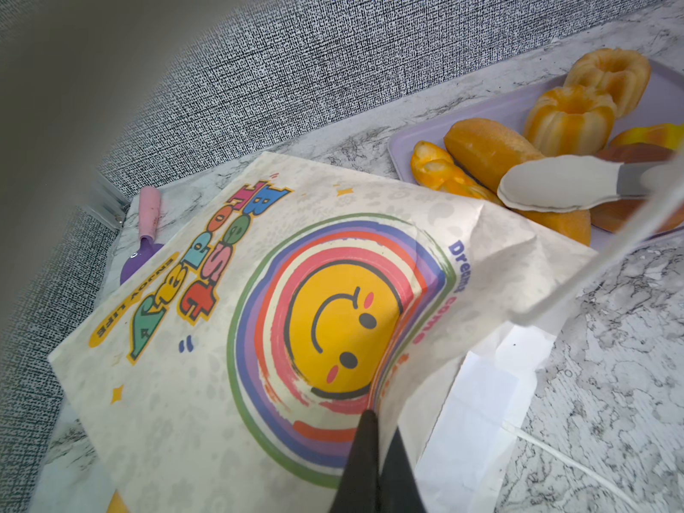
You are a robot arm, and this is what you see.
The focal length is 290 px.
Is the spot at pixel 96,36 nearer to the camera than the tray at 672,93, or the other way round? The spot at pixel 96,36
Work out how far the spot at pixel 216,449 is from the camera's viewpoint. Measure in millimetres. 131 millimetres
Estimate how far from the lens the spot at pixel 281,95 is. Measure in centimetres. 49.3 centimetres
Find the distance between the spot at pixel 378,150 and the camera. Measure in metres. 0.418 metres
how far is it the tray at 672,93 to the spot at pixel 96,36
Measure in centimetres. 56.6 centimetres
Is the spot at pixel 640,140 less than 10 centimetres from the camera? No
